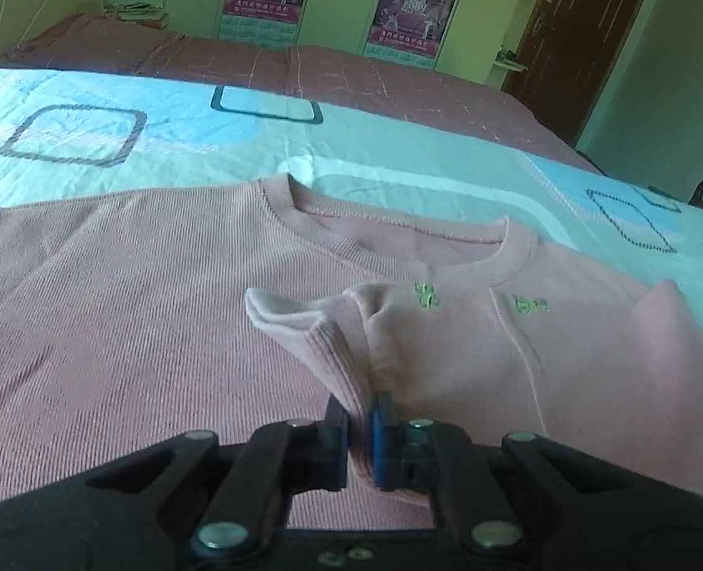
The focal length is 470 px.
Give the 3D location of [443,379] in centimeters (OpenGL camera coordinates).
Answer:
(4.1, -4.2, -20.3)

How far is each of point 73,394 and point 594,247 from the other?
41.5 cm

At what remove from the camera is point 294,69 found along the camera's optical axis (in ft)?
4.616

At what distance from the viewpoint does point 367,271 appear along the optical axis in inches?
10.25

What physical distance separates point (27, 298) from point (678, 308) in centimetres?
41.9

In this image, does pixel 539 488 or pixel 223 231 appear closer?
pixel 539 488

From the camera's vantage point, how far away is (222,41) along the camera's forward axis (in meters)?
1.626

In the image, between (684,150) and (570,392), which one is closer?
(570,392)

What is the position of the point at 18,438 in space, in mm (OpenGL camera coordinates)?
(-122, -55, -130)

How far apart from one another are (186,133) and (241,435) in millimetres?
266

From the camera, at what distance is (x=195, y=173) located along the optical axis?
0.982ft

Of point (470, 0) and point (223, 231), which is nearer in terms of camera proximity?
point (223, 231)

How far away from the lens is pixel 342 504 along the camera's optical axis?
0.153 metres

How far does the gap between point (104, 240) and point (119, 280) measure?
3.5cm

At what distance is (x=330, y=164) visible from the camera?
1.177 ft

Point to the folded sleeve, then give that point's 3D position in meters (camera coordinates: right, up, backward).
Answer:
(336, 362), at (-0.005, -0.023, -0.140)

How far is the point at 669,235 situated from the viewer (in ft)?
1.616

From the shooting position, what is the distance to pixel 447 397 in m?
0.196
